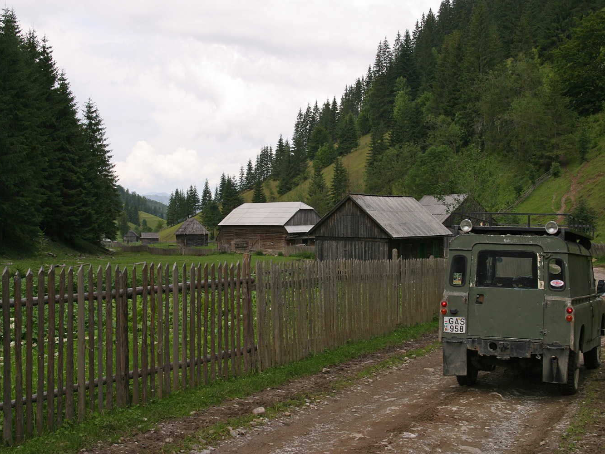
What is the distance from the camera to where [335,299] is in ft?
31.6

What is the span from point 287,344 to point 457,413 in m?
3.27

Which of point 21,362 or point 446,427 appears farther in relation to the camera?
point 446,427

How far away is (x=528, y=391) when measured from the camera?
7313mm

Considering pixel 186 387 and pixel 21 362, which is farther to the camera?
pixel 186 387

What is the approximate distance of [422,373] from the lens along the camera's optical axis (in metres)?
8.37

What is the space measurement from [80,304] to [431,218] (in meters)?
27.0

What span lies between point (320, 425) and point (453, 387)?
8.75 ft

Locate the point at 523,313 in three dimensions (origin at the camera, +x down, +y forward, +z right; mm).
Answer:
(1216, 6826, 3123)

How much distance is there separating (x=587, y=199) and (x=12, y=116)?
47719 millimetres

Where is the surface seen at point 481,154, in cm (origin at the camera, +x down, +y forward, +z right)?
(-983, 6506, 2419)

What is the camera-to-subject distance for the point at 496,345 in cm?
688

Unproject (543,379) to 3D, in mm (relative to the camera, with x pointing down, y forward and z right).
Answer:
(2118, 6702, 3334)

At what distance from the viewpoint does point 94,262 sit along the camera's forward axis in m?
34.8

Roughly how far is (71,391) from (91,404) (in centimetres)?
32

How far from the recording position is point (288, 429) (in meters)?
5.54

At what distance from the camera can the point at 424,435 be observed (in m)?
5.31

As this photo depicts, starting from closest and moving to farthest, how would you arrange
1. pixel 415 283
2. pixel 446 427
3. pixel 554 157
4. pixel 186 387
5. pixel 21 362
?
1. pixel 21 362
2. pixel 446 427
3. pixel 186 387
4. pixel 415 283
5. pixel 554 157

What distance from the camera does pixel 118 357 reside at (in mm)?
5775

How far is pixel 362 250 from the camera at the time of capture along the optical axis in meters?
28.9

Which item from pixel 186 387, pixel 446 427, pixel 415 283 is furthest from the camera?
pixel 415 283

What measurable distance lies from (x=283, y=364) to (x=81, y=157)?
144 ft

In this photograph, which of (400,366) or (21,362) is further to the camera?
(400,366)
